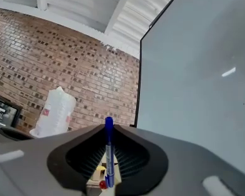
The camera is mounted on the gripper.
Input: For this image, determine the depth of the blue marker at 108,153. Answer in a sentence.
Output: The camera is separated from the blue marker at 108,153 by 124 millimetres.
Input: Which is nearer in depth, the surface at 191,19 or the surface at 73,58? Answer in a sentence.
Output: Comparing how far the surface at 191,19 and the surface at 73,58 are from the camera, the nearer is the surface at 191,19.
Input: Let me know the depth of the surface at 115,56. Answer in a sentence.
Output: The depth of the surface at 115,56 is 1527 millimetres.
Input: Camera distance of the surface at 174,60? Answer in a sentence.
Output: The camera is separated from the surface at 174,60 by 294 millimetres.
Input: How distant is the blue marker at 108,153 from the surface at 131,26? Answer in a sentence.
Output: As the crow flies, the surface at 131,26 to the blue marker at 108,153 is 2061 millimetres.
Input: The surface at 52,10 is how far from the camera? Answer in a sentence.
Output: The camera sees the surface at 52,10 at a depth of 1088 millimetres.
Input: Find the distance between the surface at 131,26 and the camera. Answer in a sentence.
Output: The surface at 131,26 lies at roughly 1546 millimetres from the camera.
